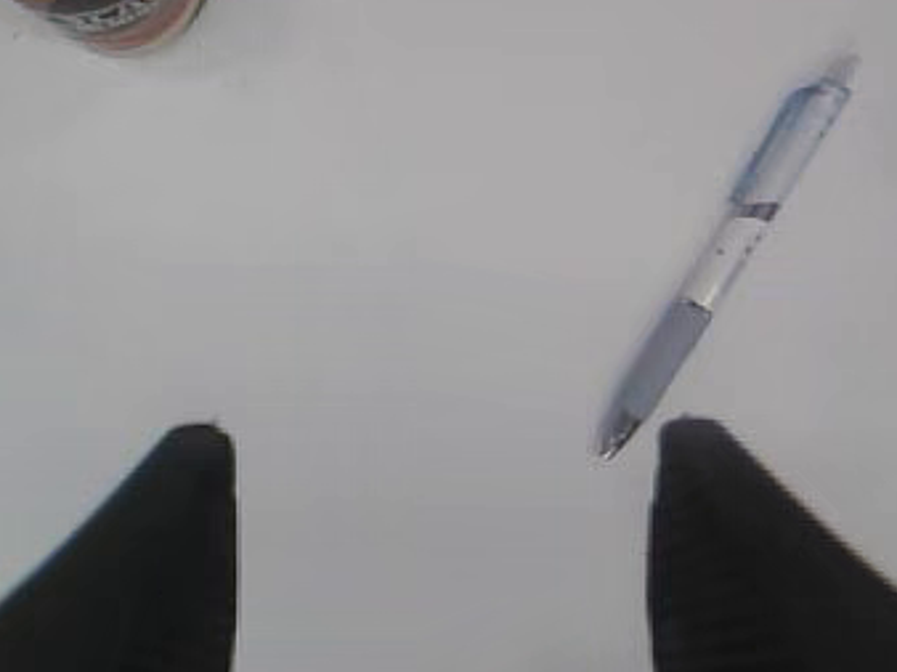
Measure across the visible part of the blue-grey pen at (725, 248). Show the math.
Physical size ≈ 14.8 cm
Edges: (598, 454), (843, 59)
Size in pixels = sqrt((843 - 598)^2 + (454 - 59)^2) = 465 px
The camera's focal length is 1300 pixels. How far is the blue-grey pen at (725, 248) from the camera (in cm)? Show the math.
Depth = focal length * physical size / size in pixels = 1300 * 14.8 / 465 = 41.4 cm
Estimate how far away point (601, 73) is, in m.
0.421
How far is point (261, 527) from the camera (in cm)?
41.1
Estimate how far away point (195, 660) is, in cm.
10.2
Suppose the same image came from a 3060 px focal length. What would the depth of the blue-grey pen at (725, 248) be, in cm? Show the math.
Depth = focal length * physical size / size in pixels = 3060 * 14.8 / 465 = 97.4 cm
